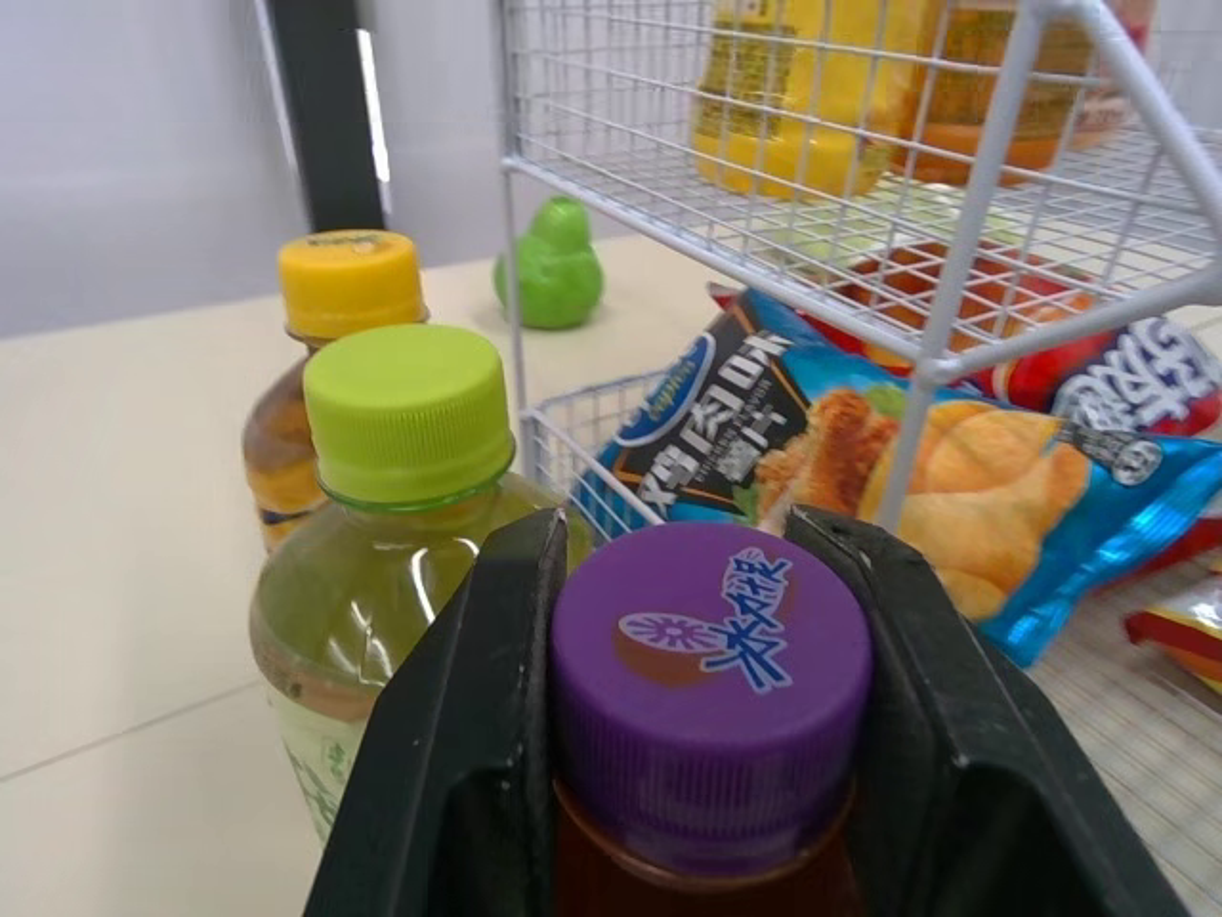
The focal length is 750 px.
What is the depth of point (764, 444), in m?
0.23
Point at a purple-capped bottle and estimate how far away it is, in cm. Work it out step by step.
Location: (711, 644)
Edge pixels: (556, 720), (858, 720)
Size in the image = 858 - 556 = 302 px
True size ≈ 2.6 cm
Distance = focal length * true size / size in the image = 750 * 2.6 / 302 = 6.5 cm
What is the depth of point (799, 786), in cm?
6.2
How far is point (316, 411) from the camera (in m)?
0.11
